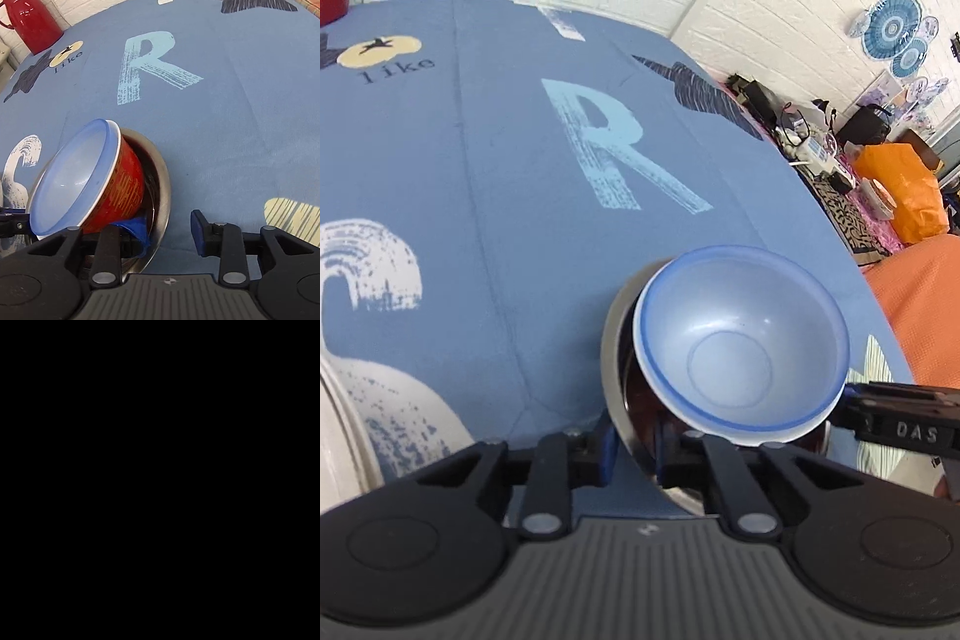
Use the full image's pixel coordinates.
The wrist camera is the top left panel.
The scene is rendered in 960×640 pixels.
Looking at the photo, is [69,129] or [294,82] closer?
[294,82]

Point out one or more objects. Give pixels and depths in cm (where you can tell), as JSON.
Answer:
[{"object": "red bowl", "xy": [123, 188], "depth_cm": 11.3}, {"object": "steel bowl", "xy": [162, 191]}, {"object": "red thermos", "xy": [25, 15], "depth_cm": 52.3}]

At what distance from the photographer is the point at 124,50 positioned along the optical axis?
0.37 m

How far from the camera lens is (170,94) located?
0.26 m

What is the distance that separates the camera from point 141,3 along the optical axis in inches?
20.97

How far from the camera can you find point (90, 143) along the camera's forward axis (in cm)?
16.2

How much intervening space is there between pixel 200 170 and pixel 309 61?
0.675ft

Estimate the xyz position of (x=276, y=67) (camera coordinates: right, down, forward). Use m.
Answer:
(0.141, -0.113, 0.228)

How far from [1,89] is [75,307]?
3.201 feet

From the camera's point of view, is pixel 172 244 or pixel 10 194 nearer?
pixel 172 244

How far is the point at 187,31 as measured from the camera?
338 mm

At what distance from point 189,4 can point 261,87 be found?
0.34 meters

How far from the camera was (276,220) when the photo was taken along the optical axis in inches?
5.92

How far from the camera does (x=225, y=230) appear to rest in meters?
0.09

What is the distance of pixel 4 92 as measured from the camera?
57.5 cm

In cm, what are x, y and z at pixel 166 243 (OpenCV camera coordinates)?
(0.5, 6.8, 17.3)

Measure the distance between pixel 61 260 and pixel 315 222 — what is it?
17.0 centimetres

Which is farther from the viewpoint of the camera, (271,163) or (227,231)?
(271,163)
